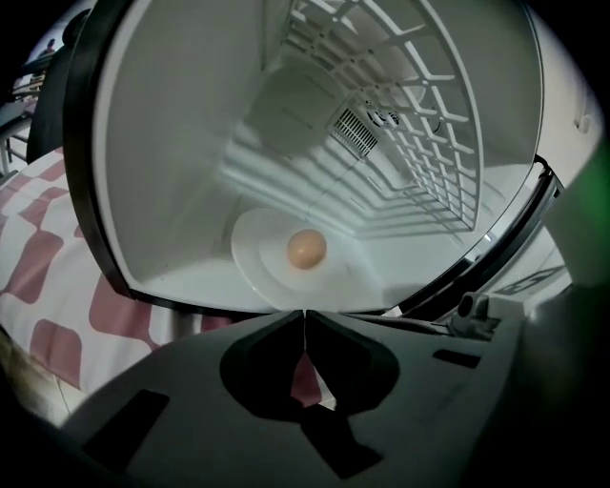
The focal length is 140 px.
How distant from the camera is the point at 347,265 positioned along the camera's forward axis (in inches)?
9.09

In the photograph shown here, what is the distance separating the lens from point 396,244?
0.905 ft

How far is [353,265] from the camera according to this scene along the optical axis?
0.243 metres

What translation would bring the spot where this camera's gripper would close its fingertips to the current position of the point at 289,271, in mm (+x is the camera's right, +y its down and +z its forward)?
(-24, -23, 38)

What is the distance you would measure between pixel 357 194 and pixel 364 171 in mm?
53

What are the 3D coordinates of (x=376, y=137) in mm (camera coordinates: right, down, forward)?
(130, -188, 209)

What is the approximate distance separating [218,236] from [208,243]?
12mm

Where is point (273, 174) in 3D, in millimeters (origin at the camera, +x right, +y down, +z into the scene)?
(-52, -112, 224)

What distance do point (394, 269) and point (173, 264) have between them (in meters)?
0.334

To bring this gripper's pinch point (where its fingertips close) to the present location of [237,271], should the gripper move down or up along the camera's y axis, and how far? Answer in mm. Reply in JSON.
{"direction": "up", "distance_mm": 29}

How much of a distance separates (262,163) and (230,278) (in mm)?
184

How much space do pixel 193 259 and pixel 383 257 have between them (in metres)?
0.324

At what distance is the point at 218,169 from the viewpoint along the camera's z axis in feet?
0.605

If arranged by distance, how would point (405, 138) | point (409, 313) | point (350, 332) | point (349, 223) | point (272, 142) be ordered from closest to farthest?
point (350, 332) → point (405, 138) → point (272, 142) → point (409, 313) → point (349, 223)

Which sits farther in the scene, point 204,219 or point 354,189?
point 354,189

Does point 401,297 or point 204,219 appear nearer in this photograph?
point 204,219

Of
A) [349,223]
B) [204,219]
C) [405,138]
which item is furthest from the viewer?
[349,223]

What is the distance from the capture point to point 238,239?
0.128m

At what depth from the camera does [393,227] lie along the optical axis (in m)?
0.288

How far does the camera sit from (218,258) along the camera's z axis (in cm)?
10.8

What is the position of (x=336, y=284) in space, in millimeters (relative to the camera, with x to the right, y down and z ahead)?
(43, 56, 184)

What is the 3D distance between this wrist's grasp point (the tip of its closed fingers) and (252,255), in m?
0.072

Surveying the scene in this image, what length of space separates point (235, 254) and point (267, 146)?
0.561 feet

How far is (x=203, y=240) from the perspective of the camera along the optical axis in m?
0.106

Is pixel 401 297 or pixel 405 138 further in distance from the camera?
pixel 401 297

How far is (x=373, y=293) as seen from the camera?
226 millimetres

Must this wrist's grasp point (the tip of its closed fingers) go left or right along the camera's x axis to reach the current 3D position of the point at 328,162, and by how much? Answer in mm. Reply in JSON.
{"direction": "right", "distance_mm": 34}
